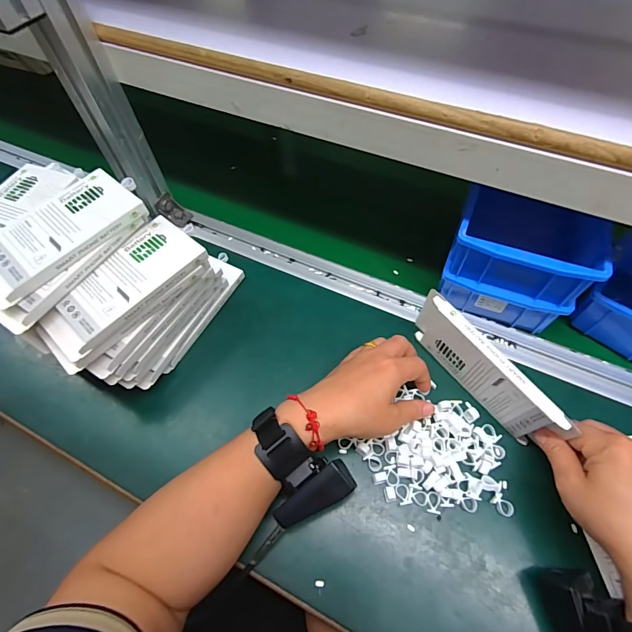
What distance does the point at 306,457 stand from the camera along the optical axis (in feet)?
1.04

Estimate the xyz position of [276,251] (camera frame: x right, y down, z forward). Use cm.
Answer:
(-5.3, -8.8, 51.7)

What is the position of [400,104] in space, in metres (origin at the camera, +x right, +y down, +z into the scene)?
(0.066, -0.165, 0.295)

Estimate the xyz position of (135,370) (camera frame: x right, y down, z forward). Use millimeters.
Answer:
(-178, 54, 371)

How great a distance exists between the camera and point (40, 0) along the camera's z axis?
318 millimetres

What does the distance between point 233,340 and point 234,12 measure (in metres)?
0.42

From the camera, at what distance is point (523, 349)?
432 mm

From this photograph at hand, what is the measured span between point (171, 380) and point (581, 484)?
15.31 inches

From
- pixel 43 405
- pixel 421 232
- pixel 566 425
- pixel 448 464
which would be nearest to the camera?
pixel 566 425

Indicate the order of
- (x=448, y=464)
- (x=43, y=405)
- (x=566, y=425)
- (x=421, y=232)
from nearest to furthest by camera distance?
(x=566, y=425)
(x=448, y=464)
(x=43, y=405)
(x=421, y=232)

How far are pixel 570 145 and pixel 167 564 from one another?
410 millimetres

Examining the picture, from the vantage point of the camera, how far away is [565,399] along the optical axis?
399 millimetres

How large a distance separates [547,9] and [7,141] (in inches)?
31.35

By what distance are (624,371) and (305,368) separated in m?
0.35

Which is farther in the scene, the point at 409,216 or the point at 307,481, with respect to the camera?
the point at 409,216

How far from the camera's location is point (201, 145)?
55.9 centimetres

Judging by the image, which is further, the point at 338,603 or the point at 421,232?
the point at 421,232

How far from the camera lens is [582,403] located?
1.278 feet

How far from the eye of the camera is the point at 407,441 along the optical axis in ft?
1.20

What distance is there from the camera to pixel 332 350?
425mm

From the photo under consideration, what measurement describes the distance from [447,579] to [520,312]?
10.94 inches

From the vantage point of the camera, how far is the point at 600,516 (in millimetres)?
276

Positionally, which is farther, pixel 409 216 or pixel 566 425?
pixel 409 216
